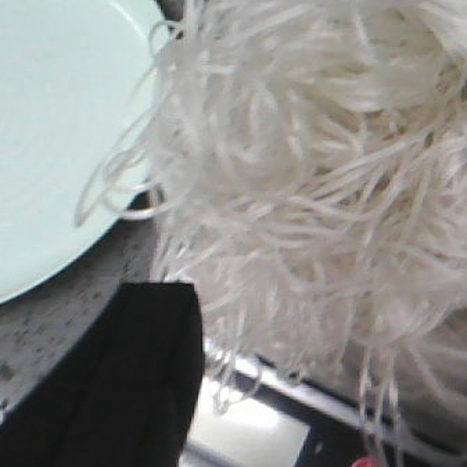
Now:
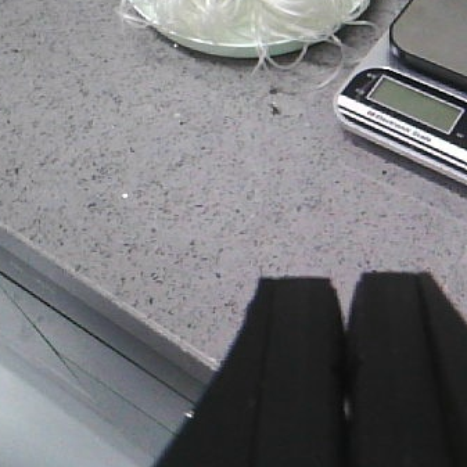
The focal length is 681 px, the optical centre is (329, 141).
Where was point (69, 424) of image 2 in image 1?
hidden
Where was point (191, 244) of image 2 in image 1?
out of view
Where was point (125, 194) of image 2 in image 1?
out of view
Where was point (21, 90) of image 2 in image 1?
out of view
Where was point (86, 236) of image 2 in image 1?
out of view
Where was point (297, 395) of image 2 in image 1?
on the gripper
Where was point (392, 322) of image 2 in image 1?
on the gripper
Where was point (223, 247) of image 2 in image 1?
out of view
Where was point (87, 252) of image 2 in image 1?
out of view
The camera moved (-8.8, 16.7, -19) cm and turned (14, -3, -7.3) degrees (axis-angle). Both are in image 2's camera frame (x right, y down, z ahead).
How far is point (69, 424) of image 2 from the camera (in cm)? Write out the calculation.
In image 1: hidden, so can't triangulate
Estimated depth ≈ 111.6 cm
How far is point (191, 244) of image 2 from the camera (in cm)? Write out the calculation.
In image 1: out of view, so can't triangulate
Estimated depth ≈ 36.5 cm
